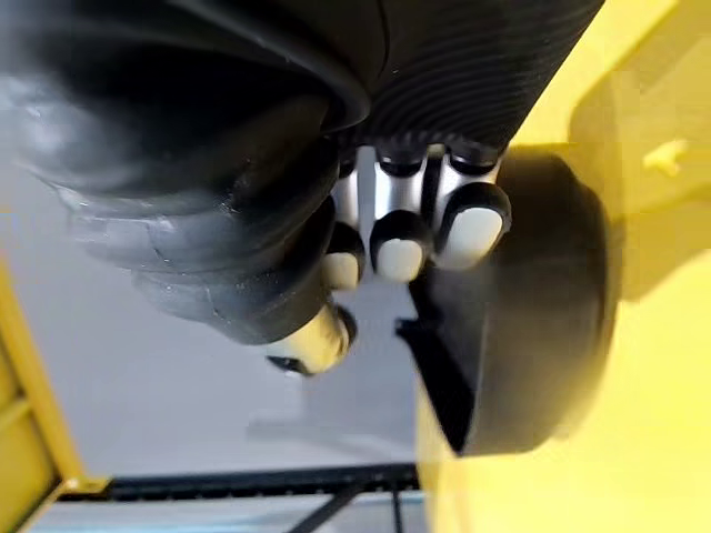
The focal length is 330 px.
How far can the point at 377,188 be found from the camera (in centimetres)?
11.2

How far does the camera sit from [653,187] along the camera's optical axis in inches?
5.83

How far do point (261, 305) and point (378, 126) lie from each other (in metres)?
0.050

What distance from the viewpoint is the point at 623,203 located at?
0.165 metres

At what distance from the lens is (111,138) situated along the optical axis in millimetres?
40

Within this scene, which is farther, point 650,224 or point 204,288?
point 650,224

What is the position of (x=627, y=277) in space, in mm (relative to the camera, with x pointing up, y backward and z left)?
(2, -164, -136)

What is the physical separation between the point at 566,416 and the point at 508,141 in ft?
0.636

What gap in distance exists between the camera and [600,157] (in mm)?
178

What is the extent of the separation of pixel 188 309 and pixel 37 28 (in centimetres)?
5.1

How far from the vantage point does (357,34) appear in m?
0.052

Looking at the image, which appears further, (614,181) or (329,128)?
(614,181)

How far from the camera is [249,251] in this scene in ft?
0.198

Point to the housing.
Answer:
(543,323)

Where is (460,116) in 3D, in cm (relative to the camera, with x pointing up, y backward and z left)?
(3.8, -7.8, -2.6)

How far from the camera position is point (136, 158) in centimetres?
4.2

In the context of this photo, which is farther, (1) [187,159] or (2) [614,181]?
(2) [614,181]

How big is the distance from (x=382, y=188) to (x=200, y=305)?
0.217ft
